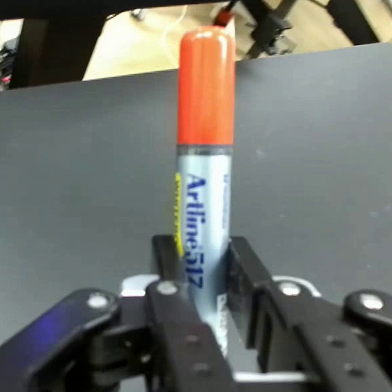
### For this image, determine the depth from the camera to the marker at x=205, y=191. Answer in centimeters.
I'd estimate 15.7 cm.

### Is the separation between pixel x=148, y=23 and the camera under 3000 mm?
Yes

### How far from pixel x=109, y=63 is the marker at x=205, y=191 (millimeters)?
Around 1567 mm.

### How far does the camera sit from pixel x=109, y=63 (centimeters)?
Approximately 163.0 cm.

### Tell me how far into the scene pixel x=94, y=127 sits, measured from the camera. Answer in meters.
Depth: 0.411 m.

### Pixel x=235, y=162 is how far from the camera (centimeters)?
Its depth is about 46.5 cm.

